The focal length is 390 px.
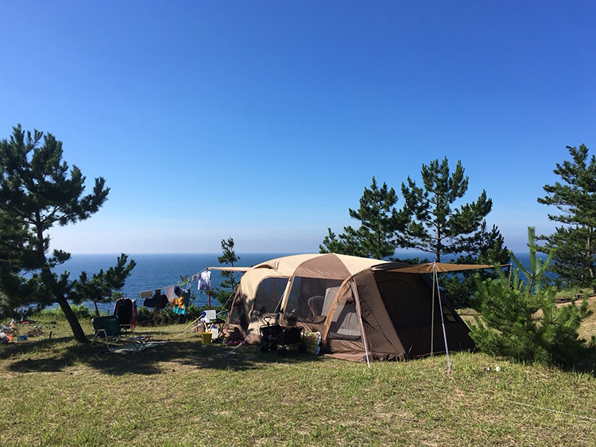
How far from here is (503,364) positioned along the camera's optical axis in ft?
20.9

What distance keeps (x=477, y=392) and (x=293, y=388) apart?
257 cm

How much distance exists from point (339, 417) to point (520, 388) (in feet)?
8.76

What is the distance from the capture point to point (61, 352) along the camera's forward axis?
898cm

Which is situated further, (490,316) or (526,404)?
(490,316)

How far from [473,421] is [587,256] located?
2002 cm

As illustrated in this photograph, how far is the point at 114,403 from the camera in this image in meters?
5.35

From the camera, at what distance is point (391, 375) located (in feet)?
20.4

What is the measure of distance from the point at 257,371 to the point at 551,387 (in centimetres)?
456

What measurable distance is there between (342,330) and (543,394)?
406cm

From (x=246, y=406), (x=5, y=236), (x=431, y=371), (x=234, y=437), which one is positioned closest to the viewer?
(x=234, y=437)

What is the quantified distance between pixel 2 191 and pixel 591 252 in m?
24.4

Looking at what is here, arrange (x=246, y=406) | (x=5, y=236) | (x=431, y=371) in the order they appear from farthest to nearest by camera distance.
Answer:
(x=5, y=236), (x=431, y=371), (x=246, y=406)

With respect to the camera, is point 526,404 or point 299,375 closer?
point 526,404

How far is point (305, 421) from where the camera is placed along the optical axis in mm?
4574

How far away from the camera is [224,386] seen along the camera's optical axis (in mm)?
6023

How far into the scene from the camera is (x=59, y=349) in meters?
9.24

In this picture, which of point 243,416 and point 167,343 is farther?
point 167,343

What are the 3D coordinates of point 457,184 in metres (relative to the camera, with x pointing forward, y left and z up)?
(18.62, -7.63, 1.87)

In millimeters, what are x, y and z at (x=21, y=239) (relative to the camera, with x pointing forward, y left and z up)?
(9852, 7018, -403)

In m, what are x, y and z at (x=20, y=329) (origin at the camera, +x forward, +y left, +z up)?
(14.87, 10.62, -4.04)

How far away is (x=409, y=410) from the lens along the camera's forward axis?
4.80 meters

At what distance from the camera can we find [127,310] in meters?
11.3
